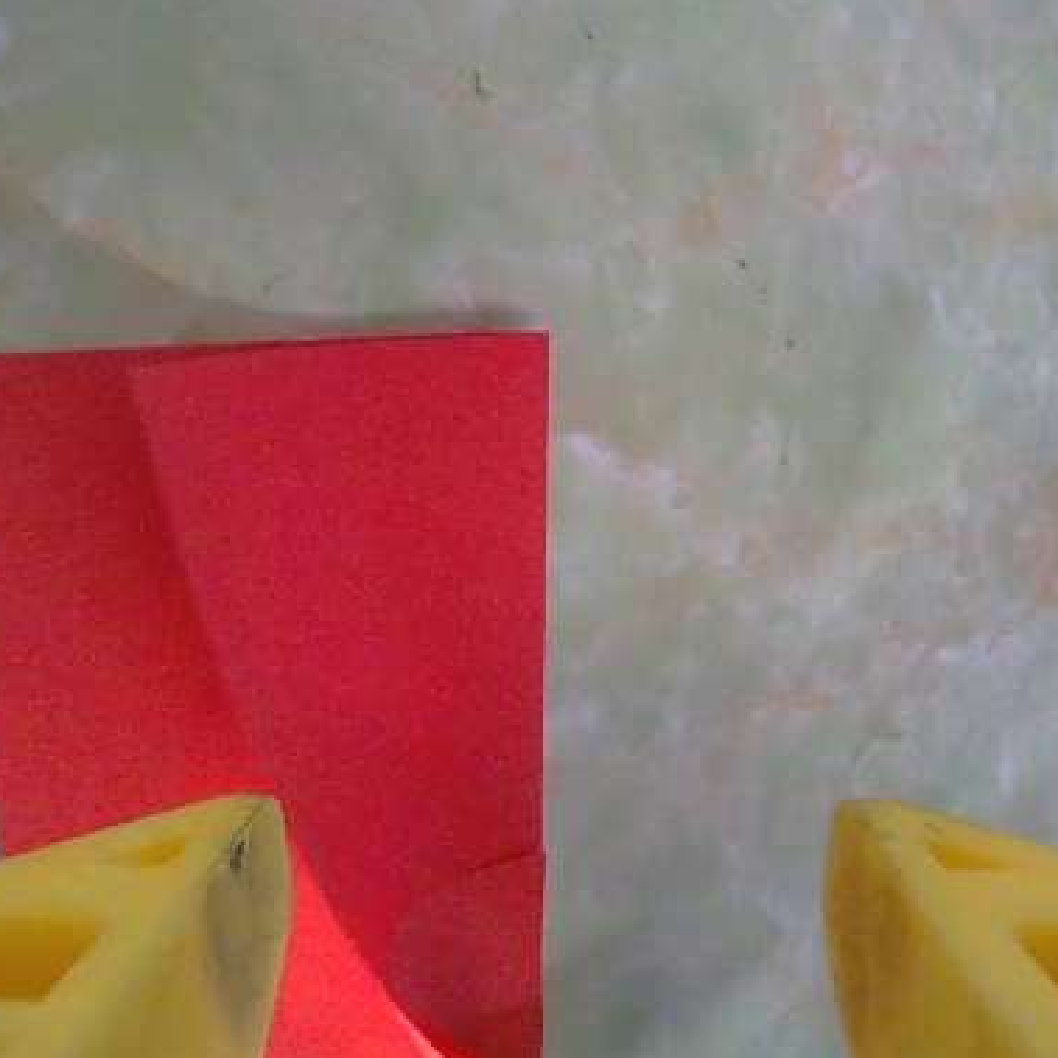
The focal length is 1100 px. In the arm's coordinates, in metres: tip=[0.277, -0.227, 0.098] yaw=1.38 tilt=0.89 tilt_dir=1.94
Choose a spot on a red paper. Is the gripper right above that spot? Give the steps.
Red paper: at (258, 561)
Spot straight below the gripper: (125, 617)
Gap right in the picture ≈ 0.020 m
Gap up in the picture ≈ 0.006 m
Picture right, in the arm's axes = (cos(yaw), sin(yaw)) = (cos(1.38), sin(1.38)) = (0.190, 0.982)
Picture up, in the arm's axes = (-sin(yaw), cos(yaw)) = (-0.982, 0.190)
Move = gap right × picture right + gap up × picture up = 0.020 × (0.190, 0.982) + 0.006 × (-0.982, 0.190) = (-0.002, 0.021) m
Goal = tip + move = (0.277, -0.227) + (-0.002, 0.021) = (0.275, -0.206) m
Distance to move = √((-0.002)² + 0.021²) = 0.021 m
Lined up (within 0.02 m)? 0.021 ≥ 0.02, so no
